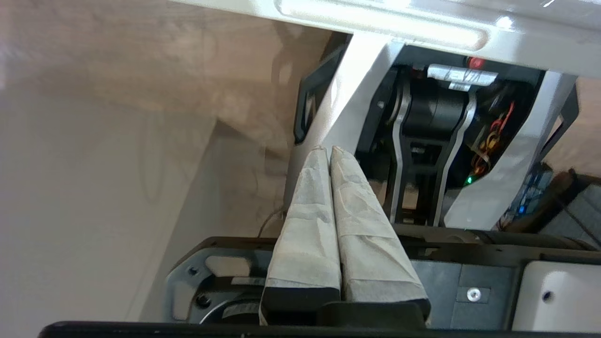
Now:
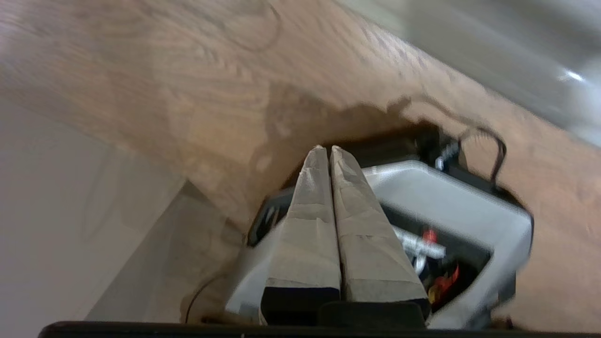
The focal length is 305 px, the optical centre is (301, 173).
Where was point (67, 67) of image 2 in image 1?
[71, 34]
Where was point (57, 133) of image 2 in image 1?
[84, 107]
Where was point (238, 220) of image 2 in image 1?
[277, 147]
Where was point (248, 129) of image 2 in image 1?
[261, 41]
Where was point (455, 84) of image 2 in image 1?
out of view
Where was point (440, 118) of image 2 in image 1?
out of view
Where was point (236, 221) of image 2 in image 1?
[275, 149]
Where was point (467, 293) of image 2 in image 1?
[529, 120]
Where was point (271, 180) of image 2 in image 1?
[297, 90]
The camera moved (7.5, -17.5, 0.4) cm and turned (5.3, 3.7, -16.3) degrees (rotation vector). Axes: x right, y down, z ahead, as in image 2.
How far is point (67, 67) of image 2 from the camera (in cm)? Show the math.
Match in image 1: (71, 34)
Lens distortion: small
Corrected for the turn = (71, 34) rotated by (-5.3, -3.7, 16.3) degrees = (96, 0)
Parallax in y = 0 - 67 = -67 px
Pixels from centre = 0 - 173 = -173 px
Depth = (focal length * move down - pixels from centre * move ahead) / parallax = (305 * (-17.5) - (-173) * 0.4) / (-67) = (-5337.5 - (-69.2)) / (-67) = -5268.3 / (-67) = 78.6 cm
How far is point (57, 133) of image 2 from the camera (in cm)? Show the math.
Match in image 1: (84, 107)
Lens distortion: small
Corrected for the turn = (84, 107) rotated by (-5.3, -3.7, 16.3) degrees = (84, 71)
Parallax in y = 71 - 133 = -62 px
Pixels from centre = 71 - 173 = -102 px
Depth = (focal length * move down - pixels from centre * move ahead) / parallax = (305 * (-17.5) - (-102) * 0.4) / (-62) = (-5337.5 - (-40.8)) / (-62) = -5296.7 / (-62) = 85.4 cm
